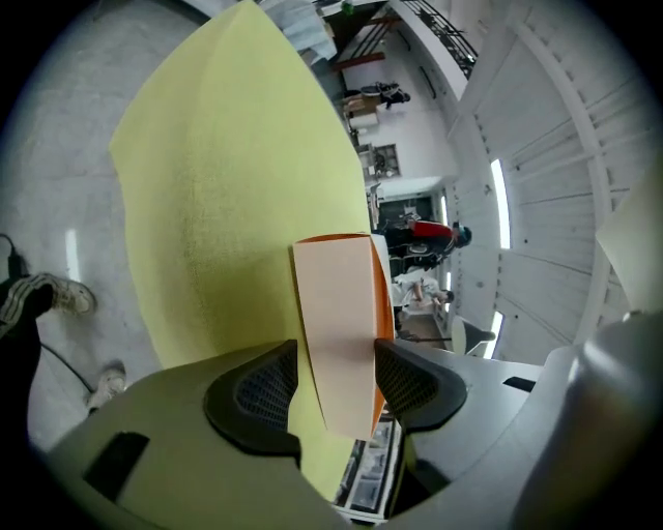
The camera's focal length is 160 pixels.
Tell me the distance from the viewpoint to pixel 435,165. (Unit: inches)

Seen from the camera, pixel 435,165 lies at a depth of 129 in.

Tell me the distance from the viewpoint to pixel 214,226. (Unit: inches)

Seen from the camera, pixel 214,226 lies at a depth of 3 in.

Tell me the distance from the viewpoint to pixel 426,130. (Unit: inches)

Seen from the camera, pixel 426,130 lies at a depth of 119 in.

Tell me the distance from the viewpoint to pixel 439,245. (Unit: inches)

Seen from the camera, pixel 439,245 lies at a depth of 50 in.

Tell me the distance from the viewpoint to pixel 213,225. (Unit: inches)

Seen from the camera, pixel 213,225 lies at a depth of 3 in.

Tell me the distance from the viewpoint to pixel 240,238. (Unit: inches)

Seen from the camera, pixel 240,238 lies at a depth of 4 in.

